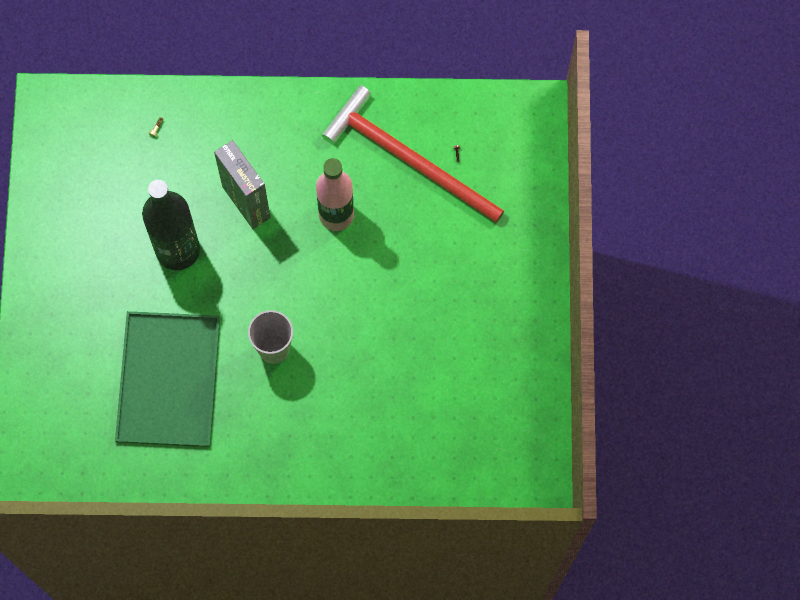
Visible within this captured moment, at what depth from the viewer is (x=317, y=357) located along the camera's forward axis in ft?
11.020

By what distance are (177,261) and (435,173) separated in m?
0.461

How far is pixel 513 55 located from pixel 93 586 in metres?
1.521

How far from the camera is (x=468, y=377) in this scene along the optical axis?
10.993ft

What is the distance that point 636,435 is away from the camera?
425.1cm

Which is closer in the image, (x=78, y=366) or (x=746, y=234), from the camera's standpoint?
(x=78, y=366)

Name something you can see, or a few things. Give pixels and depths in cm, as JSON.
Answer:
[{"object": "tray", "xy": [167, 379], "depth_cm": 334.4}]

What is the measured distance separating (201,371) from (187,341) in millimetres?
57

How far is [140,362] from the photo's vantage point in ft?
10.997

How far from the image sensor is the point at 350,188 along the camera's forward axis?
3290mm

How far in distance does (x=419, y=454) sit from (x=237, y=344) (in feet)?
1.166

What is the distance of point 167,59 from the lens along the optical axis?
176.72 inches

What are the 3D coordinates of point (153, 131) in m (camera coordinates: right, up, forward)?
(-0.422, 0.288, 3.456)

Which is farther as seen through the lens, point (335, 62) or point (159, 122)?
point (335, 62)

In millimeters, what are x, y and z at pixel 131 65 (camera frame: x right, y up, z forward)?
(-596, 520, 4484)

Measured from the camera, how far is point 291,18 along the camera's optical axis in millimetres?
4518

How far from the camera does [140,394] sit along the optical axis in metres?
3.336
